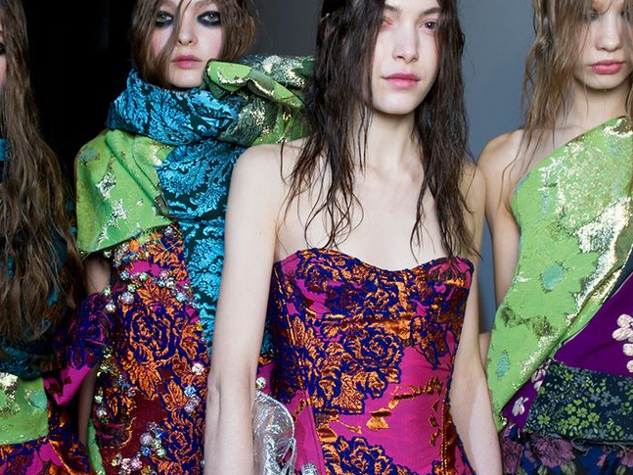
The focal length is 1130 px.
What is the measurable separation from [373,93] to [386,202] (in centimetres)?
16

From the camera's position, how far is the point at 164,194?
72.9 inches

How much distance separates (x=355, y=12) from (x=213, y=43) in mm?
476

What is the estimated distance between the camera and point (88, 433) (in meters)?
1.92

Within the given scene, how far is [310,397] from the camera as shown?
60.5 inches

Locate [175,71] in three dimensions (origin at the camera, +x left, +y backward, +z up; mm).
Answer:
(249, -1997, 294)

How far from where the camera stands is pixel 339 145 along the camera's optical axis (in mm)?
1610

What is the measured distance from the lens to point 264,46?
14.5 ft

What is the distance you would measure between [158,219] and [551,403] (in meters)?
0.69

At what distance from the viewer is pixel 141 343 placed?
181 centimetres

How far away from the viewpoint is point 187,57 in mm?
1997

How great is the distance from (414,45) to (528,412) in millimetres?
581

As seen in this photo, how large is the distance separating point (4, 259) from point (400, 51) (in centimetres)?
65

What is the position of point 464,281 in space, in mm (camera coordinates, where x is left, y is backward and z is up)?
(-213, -1631, -63)

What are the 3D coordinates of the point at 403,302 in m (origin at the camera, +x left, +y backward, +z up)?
(-0.12, -1.56, -0.09)

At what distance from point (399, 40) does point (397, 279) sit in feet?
1.11

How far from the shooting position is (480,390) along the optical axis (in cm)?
172

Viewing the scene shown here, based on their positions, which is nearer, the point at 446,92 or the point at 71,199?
the point at 446,92

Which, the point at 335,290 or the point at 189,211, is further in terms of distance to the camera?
the point at 189,211

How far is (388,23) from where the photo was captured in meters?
1.61
